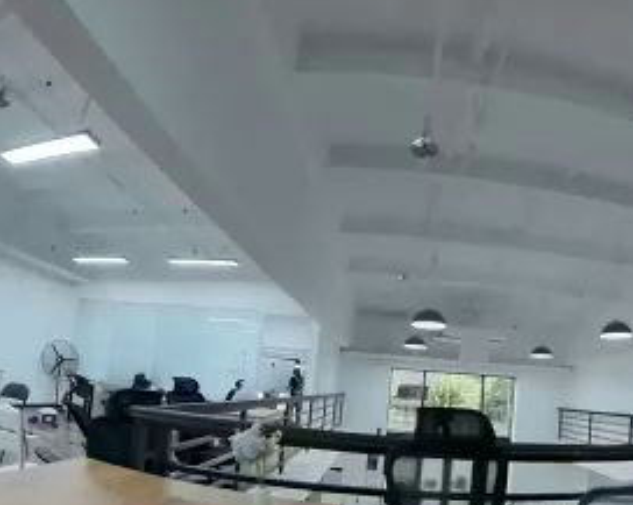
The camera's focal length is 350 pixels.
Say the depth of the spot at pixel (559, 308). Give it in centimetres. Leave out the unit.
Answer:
584.0
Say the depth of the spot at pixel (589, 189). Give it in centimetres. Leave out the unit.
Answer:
355.2
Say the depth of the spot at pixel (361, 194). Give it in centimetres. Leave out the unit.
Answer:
478.5
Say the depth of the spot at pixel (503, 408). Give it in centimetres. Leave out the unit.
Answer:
544.2
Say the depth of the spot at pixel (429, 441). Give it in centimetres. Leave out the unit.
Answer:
106.7
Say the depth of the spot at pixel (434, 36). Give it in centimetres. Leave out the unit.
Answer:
251.6
